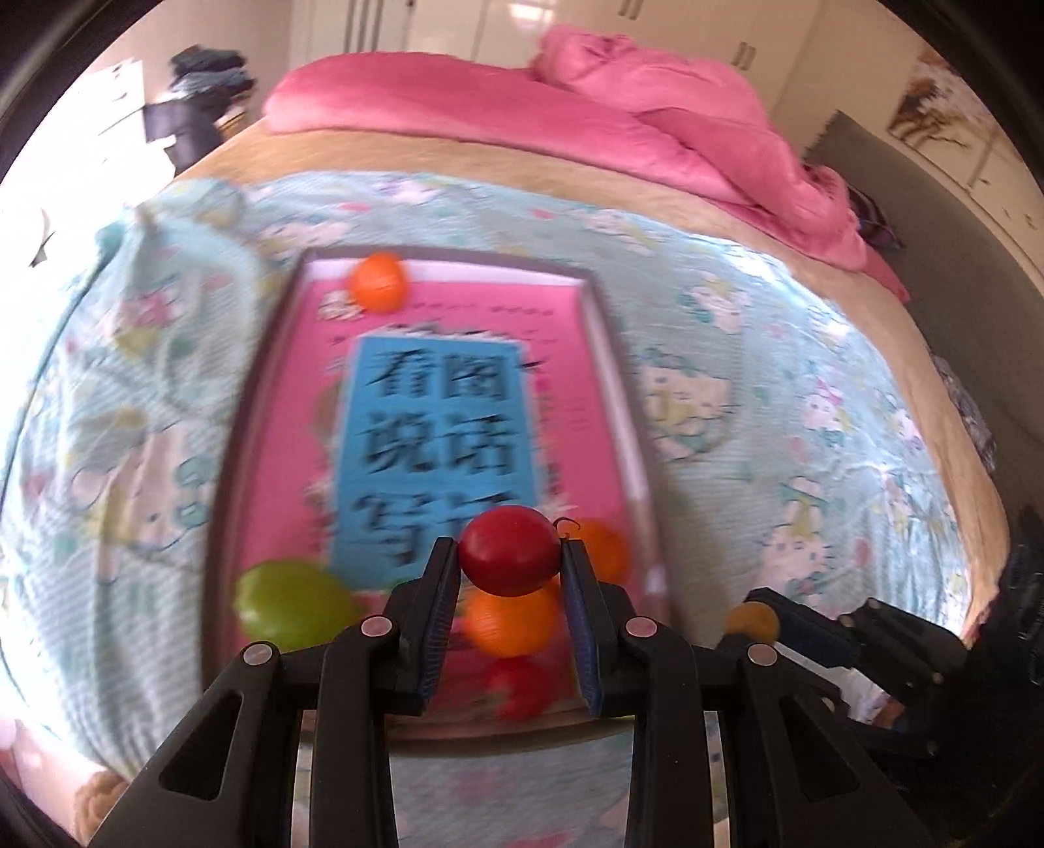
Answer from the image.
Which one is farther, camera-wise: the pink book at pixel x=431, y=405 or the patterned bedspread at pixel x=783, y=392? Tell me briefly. Farther: the patterned bedspread
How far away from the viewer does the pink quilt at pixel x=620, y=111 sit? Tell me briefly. 57.9 cm.
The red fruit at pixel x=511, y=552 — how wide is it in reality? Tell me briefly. That'd be about 3.0 cm.
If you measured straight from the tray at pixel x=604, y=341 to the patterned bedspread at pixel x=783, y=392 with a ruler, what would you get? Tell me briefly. My estimate is 22.0 cm.
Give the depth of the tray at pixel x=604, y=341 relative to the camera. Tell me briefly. That's 27.3 cm.
